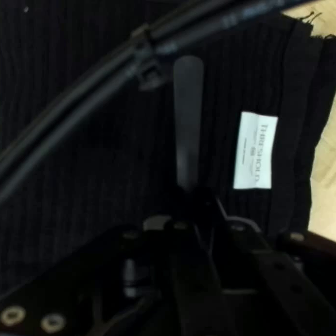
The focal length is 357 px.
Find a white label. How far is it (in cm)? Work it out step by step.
Pixel: (256, 150)
Opposite edges: (251, 189), (259, 114)
Size in pixels = sqrt((259 - 251)**2 + (189 - 114)**2) = 75 px
Actual size ~ 3.9 cm
Depth = focal length * actual size / size in pixels = 357 * 3.9 / 75 = 18.6 cm
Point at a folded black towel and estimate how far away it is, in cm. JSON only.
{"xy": [87, 204], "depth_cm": 18.5}
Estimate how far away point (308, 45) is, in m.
0.19
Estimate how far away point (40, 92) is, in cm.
17.1
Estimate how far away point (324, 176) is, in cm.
23.4
